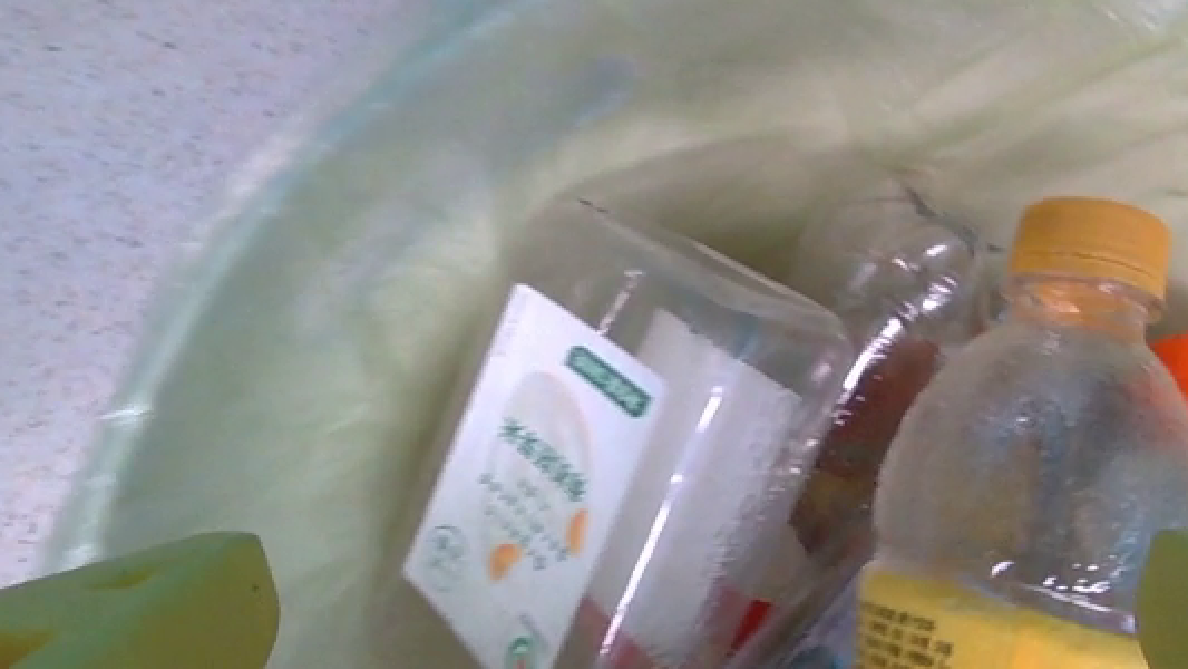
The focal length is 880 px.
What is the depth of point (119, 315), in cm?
42.0
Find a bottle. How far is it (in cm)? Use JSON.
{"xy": [1050, 451], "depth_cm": 15.3}
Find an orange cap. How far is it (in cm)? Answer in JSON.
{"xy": [1070, 235], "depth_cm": 17.6}
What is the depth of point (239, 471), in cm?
15.8
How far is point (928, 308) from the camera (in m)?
0.23
